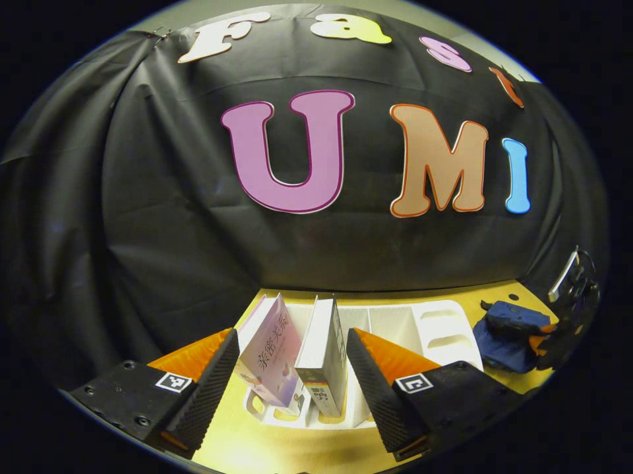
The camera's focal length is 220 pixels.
Q1. Find the depth of the white bookshelf at pixel <440, 326>.
A1. 28.7cm

Q2. Find the depth of the pink-covered book at pixel <270, 351>.
A2. 24.5cm

Q3. Find the depth of point <182, 107>.
A3. 38.4cm

Q4. Find the depth of point <196, 144>.
A4. 44.0cm

Q5. Find the depth of point <297, 277>.
A5. 63.1cm

